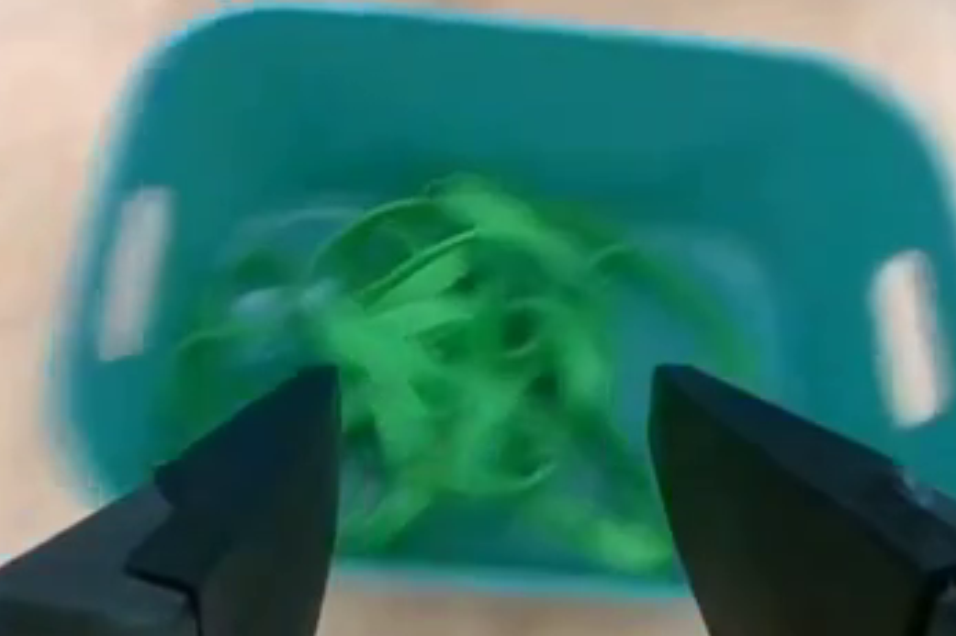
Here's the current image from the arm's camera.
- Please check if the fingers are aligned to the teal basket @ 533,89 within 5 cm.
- yes
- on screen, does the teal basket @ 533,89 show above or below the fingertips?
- above
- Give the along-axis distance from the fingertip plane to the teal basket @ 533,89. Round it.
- 9 cm
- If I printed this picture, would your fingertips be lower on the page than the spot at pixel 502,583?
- no
